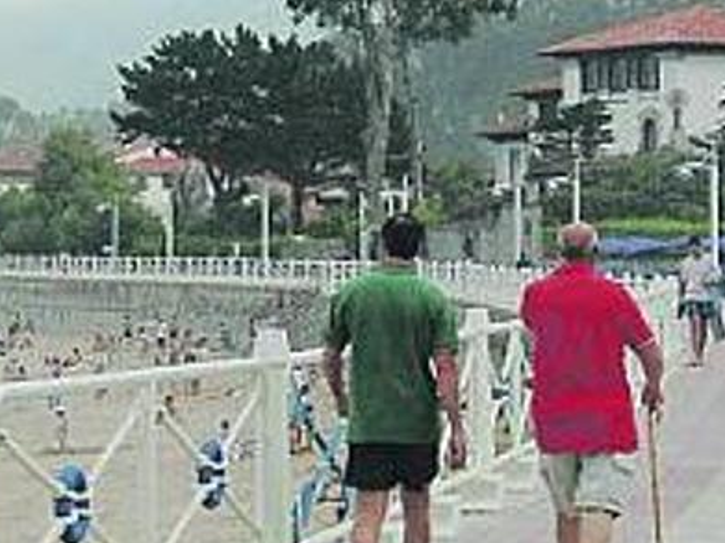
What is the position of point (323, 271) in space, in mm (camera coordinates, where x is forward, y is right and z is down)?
(78323, -1095, 0)

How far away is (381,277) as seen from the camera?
1120 cm

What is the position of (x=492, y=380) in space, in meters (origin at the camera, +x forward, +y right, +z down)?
(17.78, 0.83, 0.70)

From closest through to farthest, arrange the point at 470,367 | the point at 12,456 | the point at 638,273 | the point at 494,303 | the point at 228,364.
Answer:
the point at 12,456
the point at 228,364
the point at 470,367
the point at 494,303
the point at 638,273

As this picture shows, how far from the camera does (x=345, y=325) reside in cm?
1121

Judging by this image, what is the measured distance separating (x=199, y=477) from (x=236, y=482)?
479 millimetres

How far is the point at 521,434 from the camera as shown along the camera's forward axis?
1838 centimetres

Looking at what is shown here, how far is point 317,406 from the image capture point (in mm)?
13857

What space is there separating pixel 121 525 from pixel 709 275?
28.4m

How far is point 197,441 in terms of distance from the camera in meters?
11.2

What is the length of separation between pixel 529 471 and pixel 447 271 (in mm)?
44543

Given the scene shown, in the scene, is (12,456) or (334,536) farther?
(334,536)

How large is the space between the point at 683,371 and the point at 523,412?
54.0 feet

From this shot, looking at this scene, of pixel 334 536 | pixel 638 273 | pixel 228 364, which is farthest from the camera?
pixel 638 273

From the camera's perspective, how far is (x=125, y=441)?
10386 millimetres

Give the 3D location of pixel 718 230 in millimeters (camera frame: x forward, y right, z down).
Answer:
(77756, 9902, -1137)

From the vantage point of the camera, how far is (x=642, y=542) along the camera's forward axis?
48.1 ft

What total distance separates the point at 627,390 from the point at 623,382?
0.10m

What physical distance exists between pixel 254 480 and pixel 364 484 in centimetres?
97

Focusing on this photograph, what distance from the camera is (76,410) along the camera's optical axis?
10.8 metres

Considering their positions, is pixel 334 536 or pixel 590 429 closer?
pixel 590 429

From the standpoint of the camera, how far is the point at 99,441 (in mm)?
10368

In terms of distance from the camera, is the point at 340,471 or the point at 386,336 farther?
the point at 340,471
